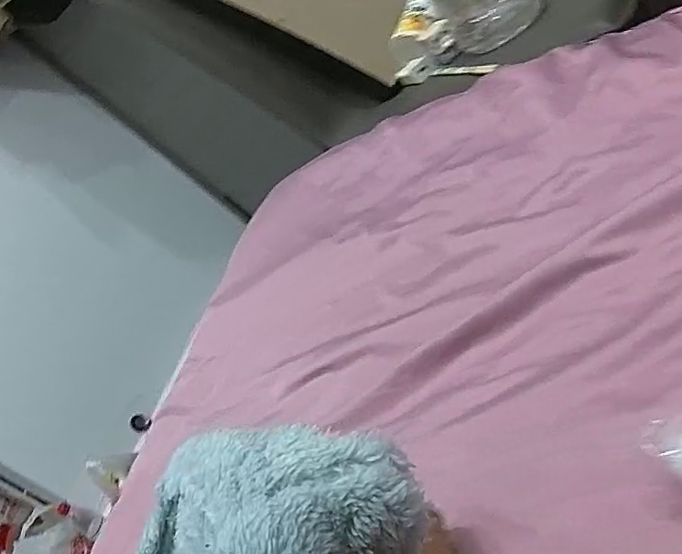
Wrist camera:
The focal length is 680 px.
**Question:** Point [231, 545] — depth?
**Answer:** About 123 millimeters

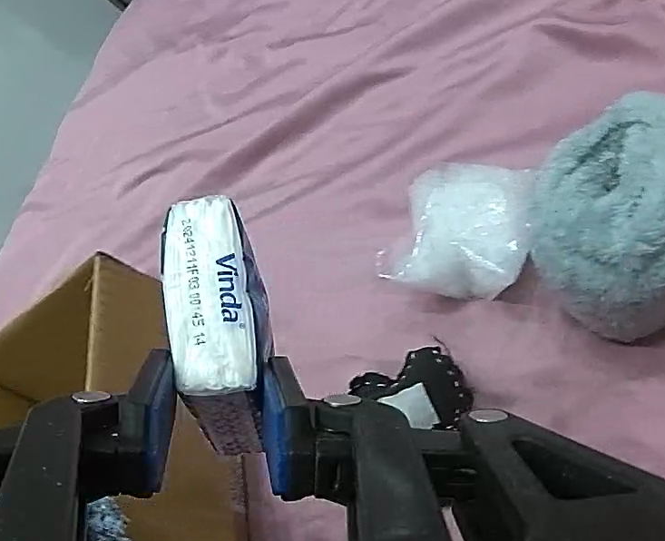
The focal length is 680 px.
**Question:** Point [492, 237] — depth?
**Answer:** About 276 millimeters

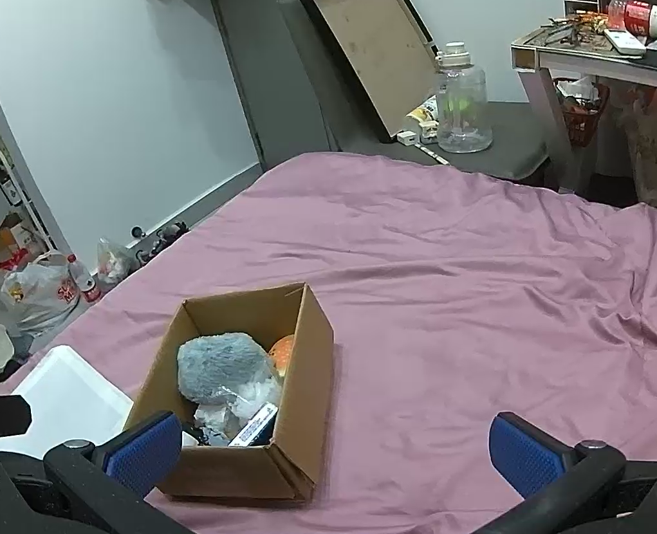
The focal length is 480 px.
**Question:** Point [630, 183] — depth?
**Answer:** About 951 millimeters

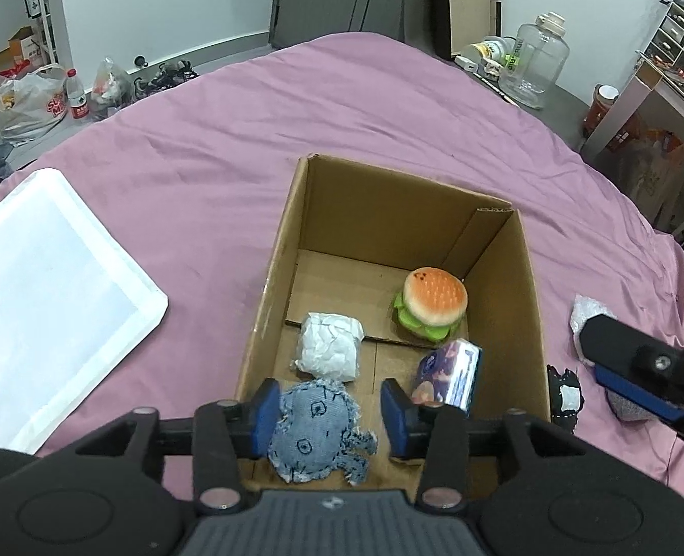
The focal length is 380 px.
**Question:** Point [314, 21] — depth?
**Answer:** About 1278 millimeters

